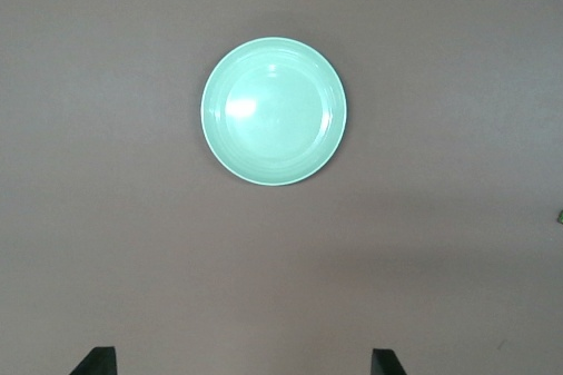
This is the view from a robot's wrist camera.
Measured side to side, is the green plate larger than 90 millimetres?
yes

